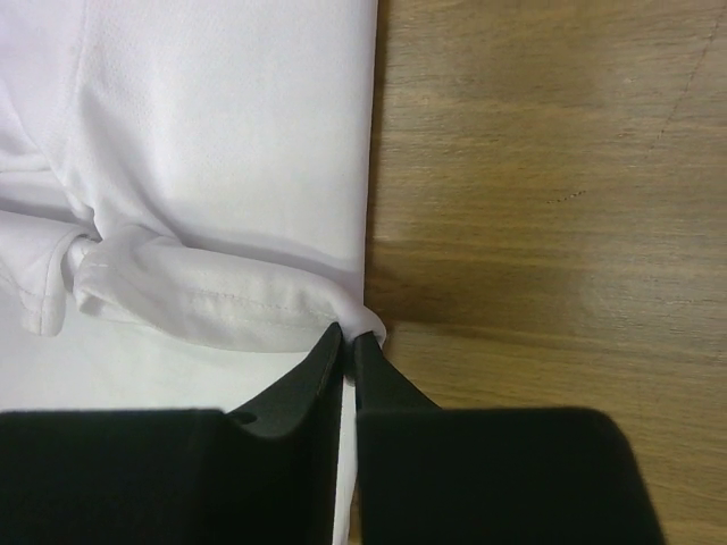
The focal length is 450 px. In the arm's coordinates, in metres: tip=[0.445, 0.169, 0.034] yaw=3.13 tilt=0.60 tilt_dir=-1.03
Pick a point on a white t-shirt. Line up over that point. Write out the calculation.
White t-shirt: pixel (217, 136)
Where the gripper would land: (364, 313)
Offset right in the image: about -0.047 m
Offset up in the image: about 0.062 m
Image right, in the arm's axes = (cos(yaw), sin(yaw)) = (cos(3.13), sin(3.13)) = (-1.000, 0.012)
Image up, in the arm's axes = (-sin(yaw), cos(yaw)) = (-0.012, -1.000)
Move = offset right * image right + offset up * image up = -0.047 * (-1.000, 0.012) + 0.062 * (-0.012, -1.000) = (0.046, -0.063) m
New position = tip + move = (0.445, 0.169) + (0.046, -0.063) = (0.491, 0.106) m
Length of the move = sqrt(0.046^2 + (-0.063)^2) = 0.078 m
Lined up before the move (within 0.02 m)? 0.078 >= 0.02, so no
